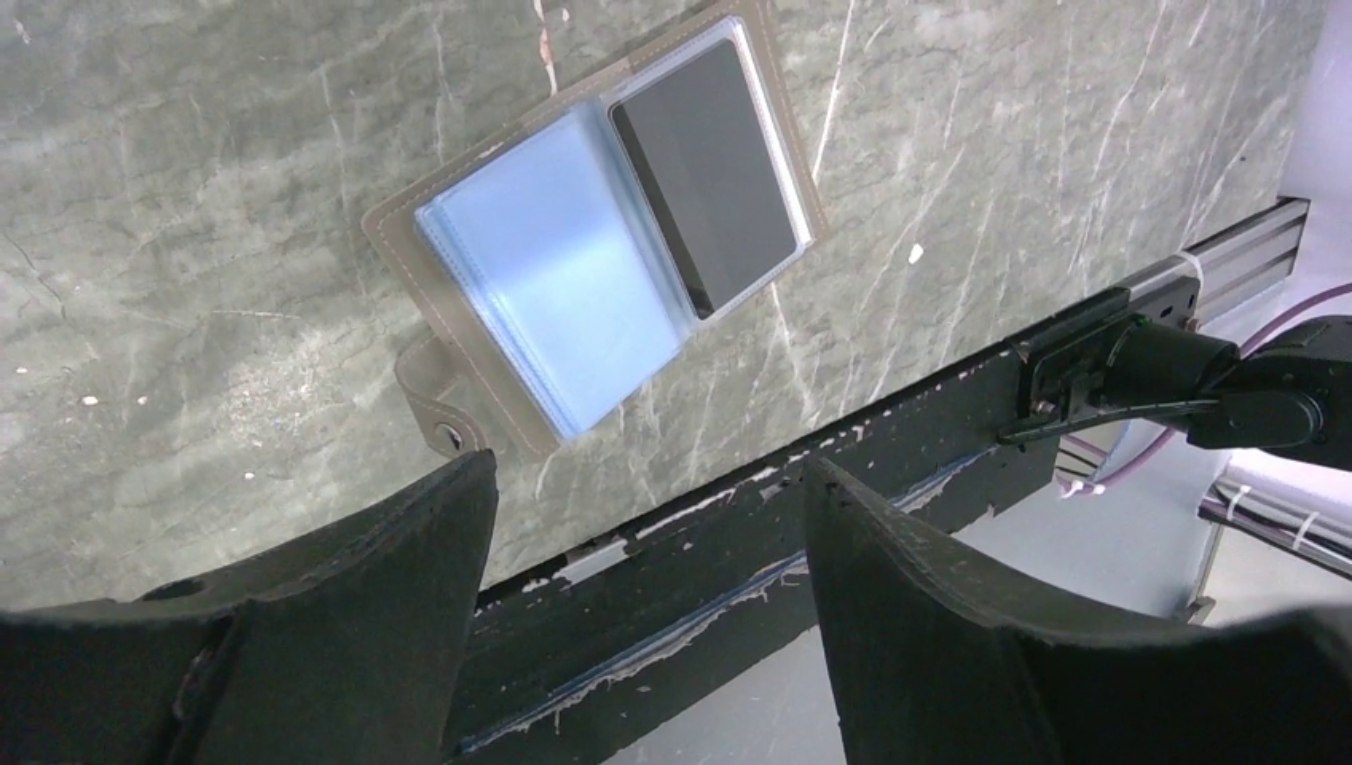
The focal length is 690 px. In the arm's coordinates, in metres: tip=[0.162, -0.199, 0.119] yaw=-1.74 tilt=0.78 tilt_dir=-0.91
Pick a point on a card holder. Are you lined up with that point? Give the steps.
Card holder: at (617, 219)
Going straight down, the gripper lands at: (493, 356)
Offset right in the picture: about 0.046 m
Offset up in the picture: about 0.042 m
Picture right, in the arm's axes = (cos(yaw), sin(yaw)) = (cos(-1.74), sin(-1.74)) = (-0.168, -0.986)
Picture up, in the arm's axes = (-sin(yaw), cos(yaw)) = (0.986, -0.168)
Move = offset right * picture right + offset up * picture up = 0.046 * (-0.168, -0.986) + 0.042 * (0.986, -0.168) = (0.034, -0.052) m
Target = tip + move = (0.162, -0.199) + (0.034, -0.052) = (0.196, -0.251) m
Distance to move = sqrt(0.034^2 + (-0.052)^2) = 0.062 m
Lined up (within 0.02 m)? 0.062 >= 0.02, so no
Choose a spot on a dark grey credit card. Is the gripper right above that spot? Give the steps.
Dark grey credit card: at (687, 126)
Going straight down, the gripper lands at: (493, 356)
Offset right in the picture: about 0.073 m
Offset up in the picture: about 0.072 m
Picture right, in the arm's axes = (cos(yaw), sin(yaw)) = (cos(-1.74), sin(-1.74)) = (-0.168, -0.986)
Picture up, in the arm's axes = (-sin(yaw), cos(yaw)) = (0.986, -0.168)
Move = offset right * picture right + offset up * picture up = 0.073 * (-0.168, -0.986) + 0.072 * (0.986, -0.168) = (0.059, -0.084) m
Target = tip + move = (0.162, -0.199) + (0.059, -0.084) = (0.221, -0.283) m
Distance to move = sqrt(0.059^2 + (-0.084)^2) = 0.103 m
Lined up (within 0.02 m)? 0.103 >= 0.02, so no
